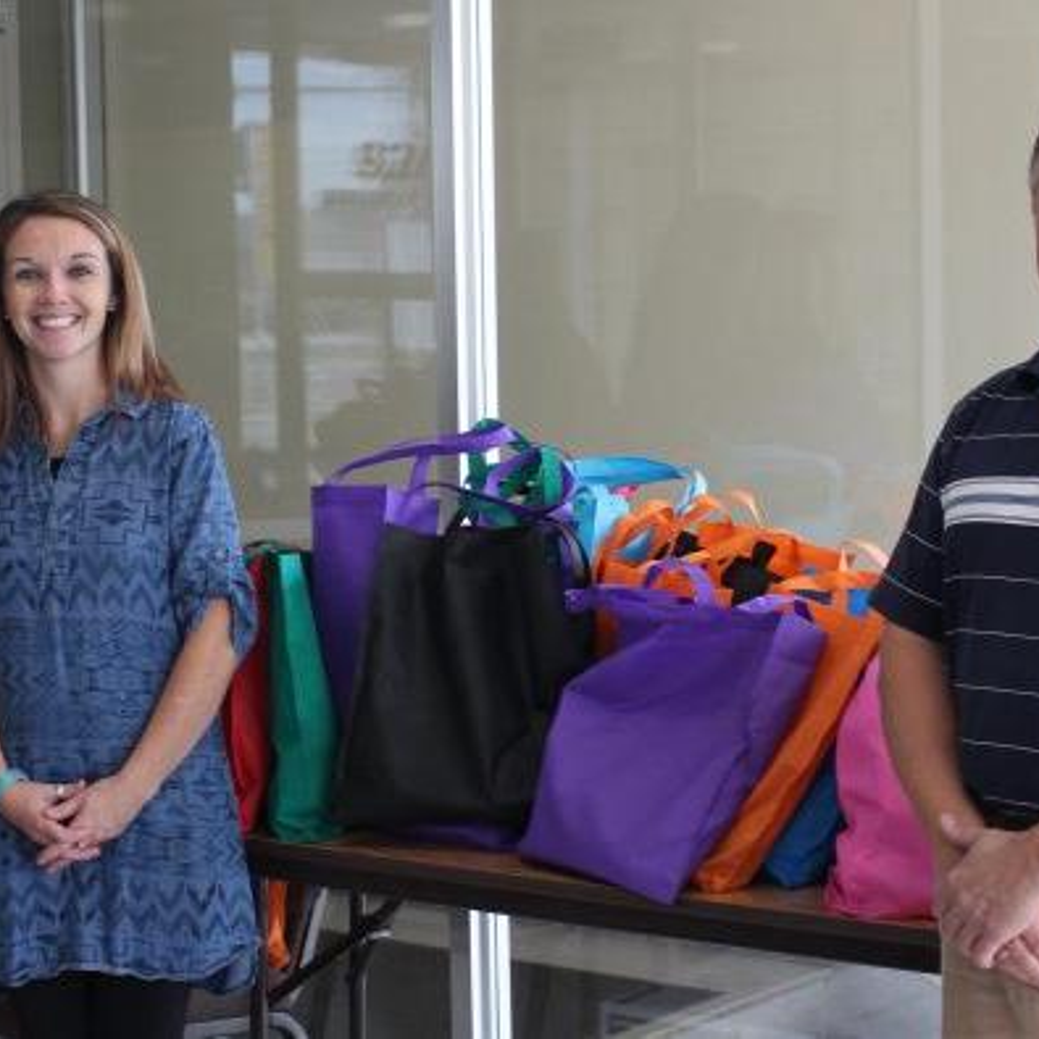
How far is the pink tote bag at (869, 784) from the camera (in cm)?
295.7
